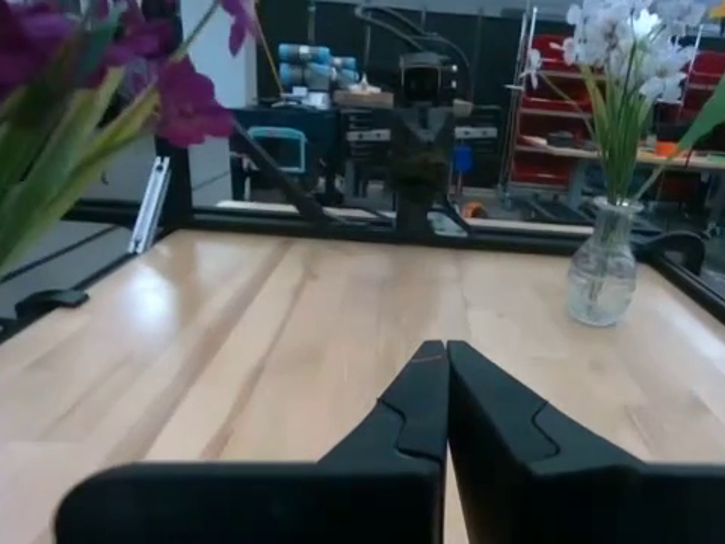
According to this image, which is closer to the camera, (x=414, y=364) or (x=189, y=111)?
(x=414, y=364)

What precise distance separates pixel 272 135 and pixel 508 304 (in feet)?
7.74

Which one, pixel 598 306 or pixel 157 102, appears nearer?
pixel 157 102

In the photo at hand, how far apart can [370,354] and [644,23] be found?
14.57 inches

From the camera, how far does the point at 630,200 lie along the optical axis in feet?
1.64

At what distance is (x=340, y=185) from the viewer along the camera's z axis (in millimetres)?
2933

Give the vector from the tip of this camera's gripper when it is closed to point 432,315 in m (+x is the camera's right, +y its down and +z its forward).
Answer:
(0.059, 0.028, 0.423)

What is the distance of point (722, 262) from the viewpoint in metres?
3.34

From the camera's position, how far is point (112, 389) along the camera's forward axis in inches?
15.39

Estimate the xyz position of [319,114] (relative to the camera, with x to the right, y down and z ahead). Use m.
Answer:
(-0.229, -0.864, 2.695)

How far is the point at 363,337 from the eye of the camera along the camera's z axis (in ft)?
1.57

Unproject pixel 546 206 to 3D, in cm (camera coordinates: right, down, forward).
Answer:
(101.7, -36.3, 261.9)

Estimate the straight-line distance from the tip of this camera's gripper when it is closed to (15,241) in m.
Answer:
0.12

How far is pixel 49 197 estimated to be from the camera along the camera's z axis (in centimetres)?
14.8

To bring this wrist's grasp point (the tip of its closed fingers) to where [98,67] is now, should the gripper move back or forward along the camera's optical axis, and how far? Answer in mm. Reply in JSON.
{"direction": "forward", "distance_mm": 34}

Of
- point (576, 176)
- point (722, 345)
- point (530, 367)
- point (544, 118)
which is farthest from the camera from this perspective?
point (544, 118)

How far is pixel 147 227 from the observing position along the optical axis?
2.261ft

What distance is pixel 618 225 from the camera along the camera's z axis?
19.52 inches

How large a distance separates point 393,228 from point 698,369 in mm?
448

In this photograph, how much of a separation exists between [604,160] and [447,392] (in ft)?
1.54

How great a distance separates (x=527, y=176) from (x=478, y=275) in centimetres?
365.8

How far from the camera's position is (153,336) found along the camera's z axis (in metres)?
0.47

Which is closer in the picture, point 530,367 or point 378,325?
point 530,367

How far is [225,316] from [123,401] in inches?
5.80

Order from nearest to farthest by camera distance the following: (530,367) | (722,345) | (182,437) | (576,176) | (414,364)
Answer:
(414,364), (182,437), (530,367), (722,345), (576,176)

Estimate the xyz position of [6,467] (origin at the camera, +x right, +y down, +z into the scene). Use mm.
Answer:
(-217, 120, 314)

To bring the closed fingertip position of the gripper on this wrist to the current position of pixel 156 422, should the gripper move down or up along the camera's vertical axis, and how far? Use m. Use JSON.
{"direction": "down", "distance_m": 0.088}
